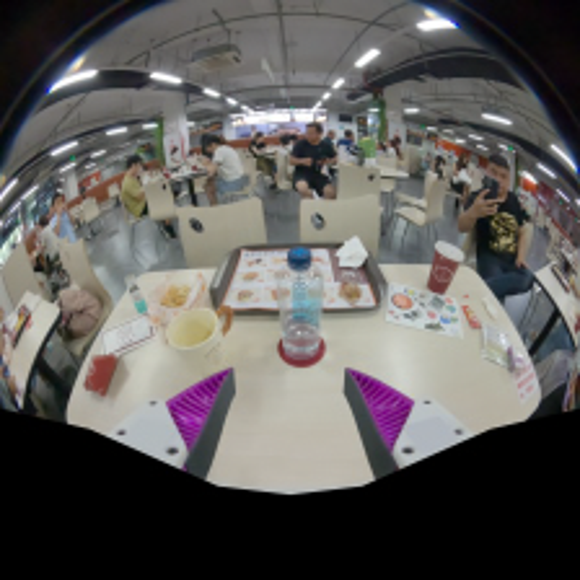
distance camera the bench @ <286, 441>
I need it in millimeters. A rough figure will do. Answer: 283 millimetres
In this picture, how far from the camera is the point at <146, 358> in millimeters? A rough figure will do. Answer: 394 millimetres
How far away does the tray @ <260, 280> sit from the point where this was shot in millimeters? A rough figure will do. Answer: 580 millimetres
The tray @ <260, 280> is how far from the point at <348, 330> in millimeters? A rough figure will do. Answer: 258 millimetres
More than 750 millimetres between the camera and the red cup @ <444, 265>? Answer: nope
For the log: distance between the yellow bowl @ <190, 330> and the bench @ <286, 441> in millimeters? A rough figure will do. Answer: 248 millimetres
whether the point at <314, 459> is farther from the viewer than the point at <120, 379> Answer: nope
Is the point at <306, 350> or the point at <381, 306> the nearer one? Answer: the point at <306, 350>
